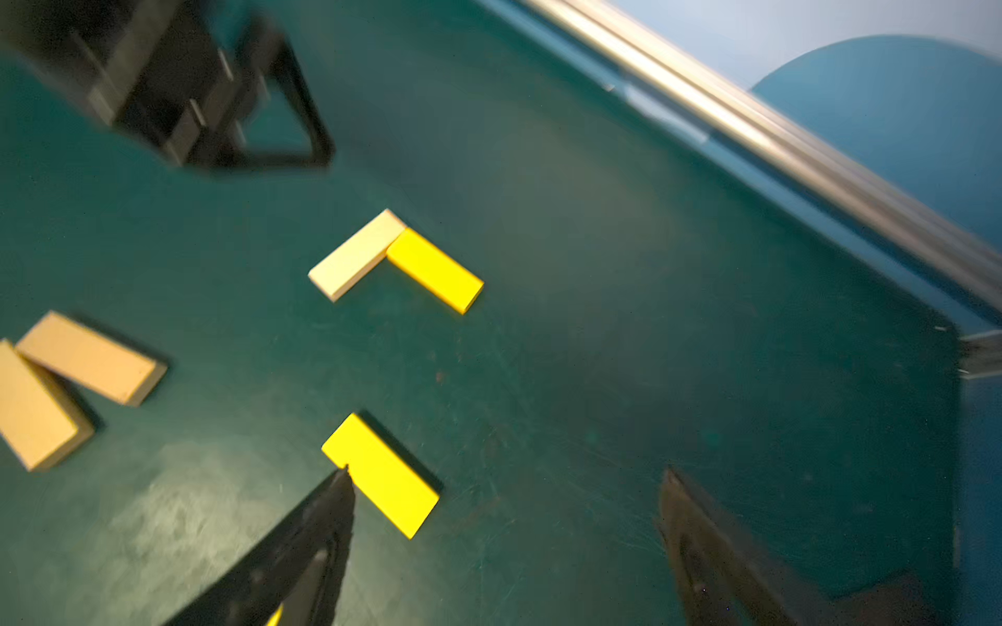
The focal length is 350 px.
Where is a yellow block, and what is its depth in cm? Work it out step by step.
Location: (388, 481)
Edge pixels: (336, 430), (425, 518)
Apparent size = √((425 − 336)² + (518 − 430)²) = 125 px
Real size ≈ 9.3 cm
Distance = focal length × real size ÷ apparent size = 350 × 9.3 ÷ 125 = 26.0 cm
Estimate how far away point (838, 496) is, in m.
0.331
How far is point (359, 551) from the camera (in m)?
0.255
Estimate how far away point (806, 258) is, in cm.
44.0
